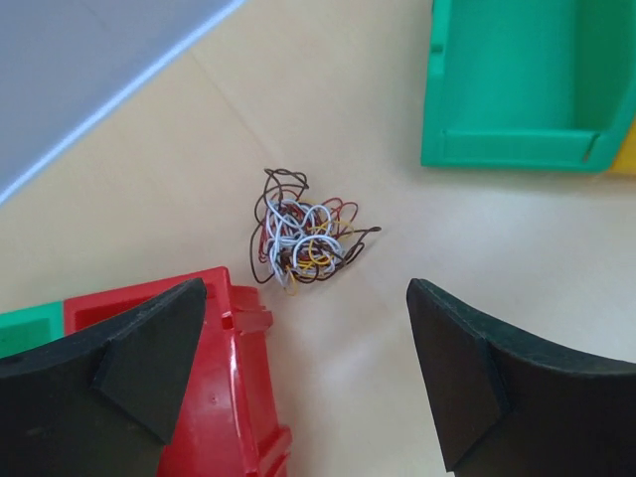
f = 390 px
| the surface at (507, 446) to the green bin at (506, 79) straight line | 11.7 inches |
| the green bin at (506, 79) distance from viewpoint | 11.7 inches |
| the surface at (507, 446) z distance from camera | 2.9 inches |
